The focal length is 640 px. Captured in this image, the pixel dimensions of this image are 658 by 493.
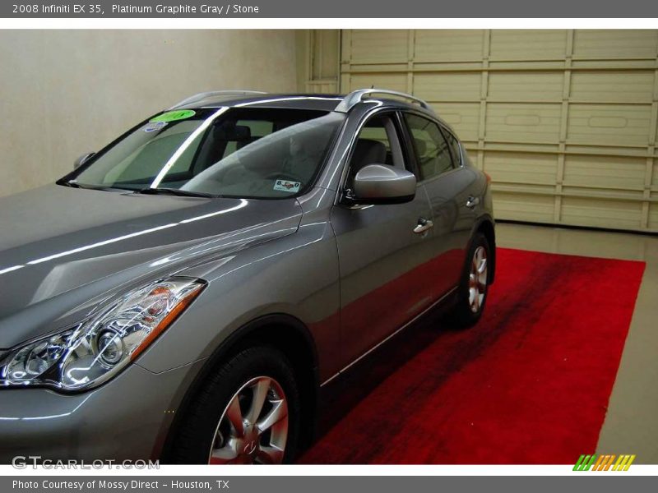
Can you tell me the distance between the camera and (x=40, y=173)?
607 cm

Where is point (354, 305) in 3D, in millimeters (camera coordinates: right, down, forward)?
(100, 228, 2484)

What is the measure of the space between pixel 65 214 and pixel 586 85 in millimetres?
7722

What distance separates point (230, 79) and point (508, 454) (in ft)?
23.1

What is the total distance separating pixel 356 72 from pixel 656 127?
14.0 ft

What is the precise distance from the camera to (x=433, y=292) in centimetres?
334

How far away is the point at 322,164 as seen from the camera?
257cm

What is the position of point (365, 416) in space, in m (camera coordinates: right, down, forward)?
(0.17, 0.77, 2.92)

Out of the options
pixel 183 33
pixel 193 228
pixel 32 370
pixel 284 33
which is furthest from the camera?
pixel 284 33

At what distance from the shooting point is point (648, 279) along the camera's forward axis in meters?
5.86

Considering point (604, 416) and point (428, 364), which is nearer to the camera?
point (604, 416)

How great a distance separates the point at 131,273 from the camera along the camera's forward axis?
183cm

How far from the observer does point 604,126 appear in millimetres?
8406

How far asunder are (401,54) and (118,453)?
345 inches

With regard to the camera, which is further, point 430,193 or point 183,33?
point 183,33

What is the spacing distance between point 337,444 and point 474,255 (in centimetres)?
179

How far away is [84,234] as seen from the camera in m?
2.07

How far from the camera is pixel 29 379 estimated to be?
5.03 feet

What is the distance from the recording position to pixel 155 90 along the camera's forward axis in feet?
24.0

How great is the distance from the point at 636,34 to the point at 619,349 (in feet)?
18.6

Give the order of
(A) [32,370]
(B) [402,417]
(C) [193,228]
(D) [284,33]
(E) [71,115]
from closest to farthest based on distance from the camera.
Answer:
(A) [32,370] → (C) [193,228] → (B) [402,417] → (E) [71,115] → (D) [284,33]

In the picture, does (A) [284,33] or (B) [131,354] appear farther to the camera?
(A) [284,33]

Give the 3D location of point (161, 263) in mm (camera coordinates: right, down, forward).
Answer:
(-493, 50, 1891)
